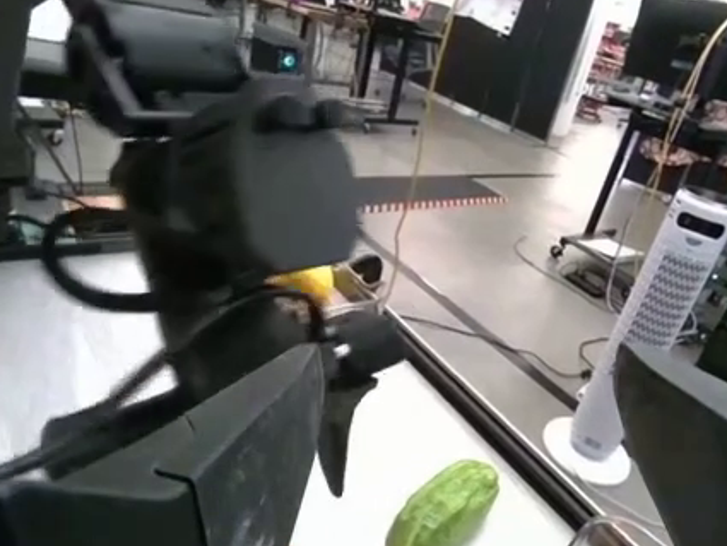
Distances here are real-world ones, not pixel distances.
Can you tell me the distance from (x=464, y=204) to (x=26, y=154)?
12.381 feet

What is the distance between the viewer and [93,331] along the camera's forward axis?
614 millimetres

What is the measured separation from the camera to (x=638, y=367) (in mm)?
93

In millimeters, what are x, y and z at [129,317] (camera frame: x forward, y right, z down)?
(646, -260, 50)

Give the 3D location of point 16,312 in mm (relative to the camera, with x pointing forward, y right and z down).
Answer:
(624, -367, 42)

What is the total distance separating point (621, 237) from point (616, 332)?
6.891ft

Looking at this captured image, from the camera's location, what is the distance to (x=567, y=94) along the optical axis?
559.9 centimetres

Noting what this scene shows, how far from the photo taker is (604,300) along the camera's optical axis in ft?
10.228

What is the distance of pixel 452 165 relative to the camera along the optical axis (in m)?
5.099

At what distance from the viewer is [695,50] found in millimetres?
2486

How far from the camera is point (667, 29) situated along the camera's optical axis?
2.587m

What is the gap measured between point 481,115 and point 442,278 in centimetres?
381.4

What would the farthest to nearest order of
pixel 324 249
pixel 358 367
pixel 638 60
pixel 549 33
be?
pixel 549 33 > pixel 638 60 > pixel 358 367 > pixel 324 249

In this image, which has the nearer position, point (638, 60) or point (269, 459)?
point (269, 459)

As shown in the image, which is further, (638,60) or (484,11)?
(484,11)

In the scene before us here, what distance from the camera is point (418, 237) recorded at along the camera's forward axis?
11.375 feet

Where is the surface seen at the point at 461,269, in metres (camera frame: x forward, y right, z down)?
(3.169, 0.574, -0.020)

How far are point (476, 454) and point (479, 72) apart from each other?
20.304ft

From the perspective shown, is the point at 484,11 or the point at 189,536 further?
the point at 484,11

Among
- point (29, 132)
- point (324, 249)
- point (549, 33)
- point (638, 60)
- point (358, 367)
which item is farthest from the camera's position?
point (549, 33)

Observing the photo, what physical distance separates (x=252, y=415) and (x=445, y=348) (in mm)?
2377

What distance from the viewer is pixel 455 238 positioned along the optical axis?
140.84 inches

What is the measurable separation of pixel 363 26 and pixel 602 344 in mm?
3981
